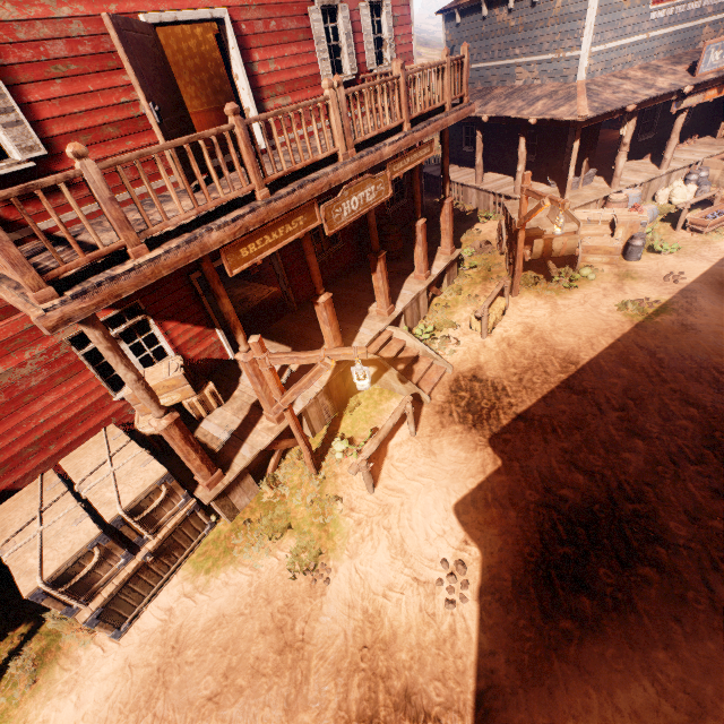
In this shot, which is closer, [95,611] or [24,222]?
[95,611]

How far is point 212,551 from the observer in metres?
6.42

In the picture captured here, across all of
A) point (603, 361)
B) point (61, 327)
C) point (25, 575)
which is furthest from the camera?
point (603, 361)

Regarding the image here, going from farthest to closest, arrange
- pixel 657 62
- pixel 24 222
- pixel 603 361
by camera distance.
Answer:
pixel 657 62 > pixel 603 361 > pixel 24 222

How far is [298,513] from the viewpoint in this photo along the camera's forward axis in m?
6.69

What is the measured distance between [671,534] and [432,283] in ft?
25.8

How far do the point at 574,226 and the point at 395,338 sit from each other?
6.15 metres

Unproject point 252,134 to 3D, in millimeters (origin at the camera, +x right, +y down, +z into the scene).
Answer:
(-1441, -3008, 4777)

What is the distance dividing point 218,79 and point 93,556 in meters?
10.9

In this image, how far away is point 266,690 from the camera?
4.82 m

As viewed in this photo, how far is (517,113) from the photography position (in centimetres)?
1248

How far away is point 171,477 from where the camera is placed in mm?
5781

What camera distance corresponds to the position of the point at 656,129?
14.7 meters

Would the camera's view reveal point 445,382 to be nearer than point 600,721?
No

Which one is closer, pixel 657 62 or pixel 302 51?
pixel 302 51

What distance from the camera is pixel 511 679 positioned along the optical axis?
449 centimetres

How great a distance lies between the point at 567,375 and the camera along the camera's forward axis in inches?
319

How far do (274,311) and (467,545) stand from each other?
7.82m

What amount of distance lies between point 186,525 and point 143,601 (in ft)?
4.00

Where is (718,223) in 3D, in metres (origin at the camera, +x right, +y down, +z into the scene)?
(11.25, -4.37, 11.41)

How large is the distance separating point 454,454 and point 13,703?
770 cm

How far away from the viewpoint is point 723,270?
391 inches

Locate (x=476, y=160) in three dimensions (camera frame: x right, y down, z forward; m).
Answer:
(4.93, -8.66, 15.53)
